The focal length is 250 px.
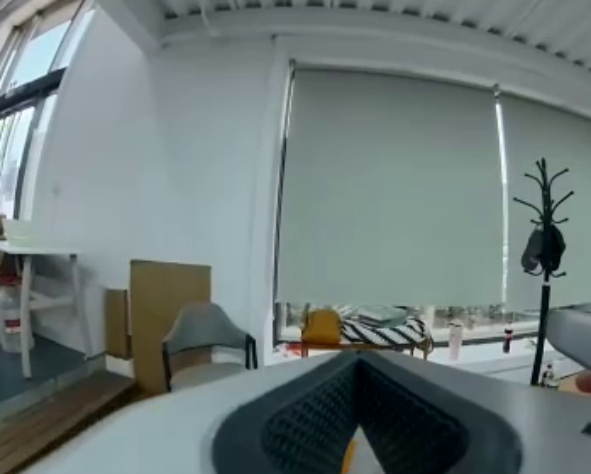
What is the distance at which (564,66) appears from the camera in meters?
1.208

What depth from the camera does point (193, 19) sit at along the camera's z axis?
5.568 ft

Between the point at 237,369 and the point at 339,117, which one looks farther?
the point at 339,117

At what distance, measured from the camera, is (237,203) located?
5.520 ft

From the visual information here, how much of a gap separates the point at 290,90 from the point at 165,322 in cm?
190.5

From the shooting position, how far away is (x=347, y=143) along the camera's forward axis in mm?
1775

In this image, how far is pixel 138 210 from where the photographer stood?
5.924 ft

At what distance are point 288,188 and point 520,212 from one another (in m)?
1.848

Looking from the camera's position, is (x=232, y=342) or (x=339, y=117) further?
(x=339, y=117)

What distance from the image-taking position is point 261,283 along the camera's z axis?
1618mm

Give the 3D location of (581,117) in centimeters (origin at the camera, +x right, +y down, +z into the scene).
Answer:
(275.2, -122.4, 139.8)

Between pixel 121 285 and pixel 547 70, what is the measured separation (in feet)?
12.602

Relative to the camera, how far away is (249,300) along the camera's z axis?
1.629 m

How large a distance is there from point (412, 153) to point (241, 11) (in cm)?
174.7

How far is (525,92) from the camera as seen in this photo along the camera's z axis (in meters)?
1.456

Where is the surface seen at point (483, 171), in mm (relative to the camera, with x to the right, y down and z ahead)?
(1425, -513, 1593)

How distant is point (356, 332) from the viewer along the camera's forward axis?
127.2 centimetres

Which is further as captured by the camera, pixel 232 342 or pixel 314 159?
pixel 314 159

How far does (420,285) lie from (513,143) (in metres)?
1.452

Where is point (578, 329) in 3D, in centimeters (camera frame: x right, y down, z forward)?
(15.7, 5.6, 8.6)

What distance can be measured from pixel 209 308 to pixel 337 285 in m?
0.867
